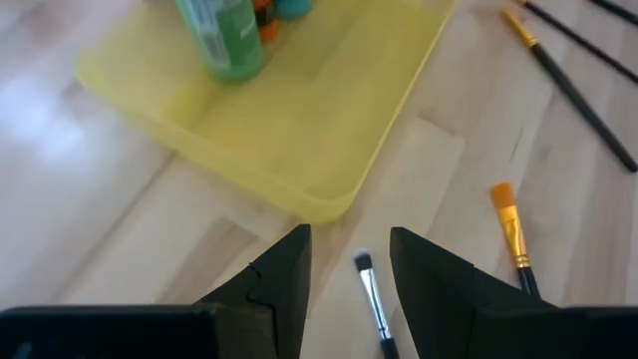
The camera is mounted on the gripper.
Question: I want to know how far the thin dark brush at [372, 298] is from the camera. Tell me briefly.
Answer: Roughly 19.6 cm.

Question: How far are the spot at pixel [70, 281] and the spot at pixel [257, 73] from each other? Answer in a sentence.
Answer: My estimate is 19.6 cm.

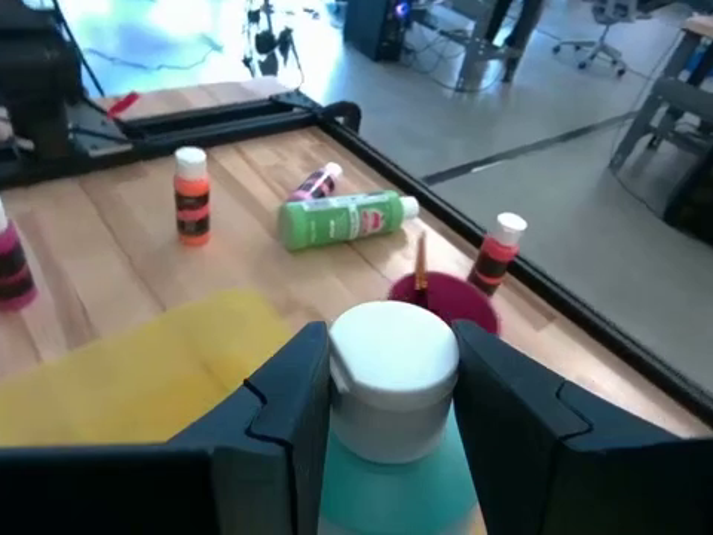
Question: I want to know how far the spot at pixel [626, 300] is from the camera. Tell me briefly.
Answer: Roughly 196.6 cm.

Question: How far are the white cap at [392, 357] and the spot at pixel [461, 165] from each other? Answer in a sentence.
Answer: My estimate is 253.8 cm.

